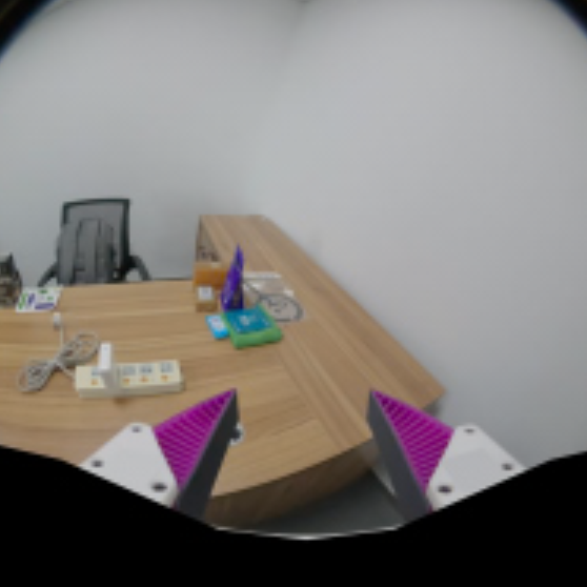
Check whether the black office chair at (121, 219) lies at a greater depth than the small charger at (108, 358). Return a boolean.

True

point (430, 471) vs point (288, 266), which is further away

Point (288, 266)

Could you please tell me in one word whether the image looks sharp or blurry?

Blurry

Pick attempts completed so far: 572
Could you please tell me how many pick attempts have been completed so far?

So far, 572 pick attempts have been completed.

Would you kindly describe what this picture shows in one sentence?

A gripper with two magenta-lined fingers faces a wooden desk holding a power strip with a coiled cable, a green and blue packet and a few other small items, with an office chair behind it and plain pale walls around.

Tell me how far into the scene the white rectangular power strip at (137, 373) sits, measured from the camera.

Approximately 52.1 centimetres

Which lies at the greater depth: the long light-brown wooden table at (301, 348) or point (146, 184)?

Point (146, 184)

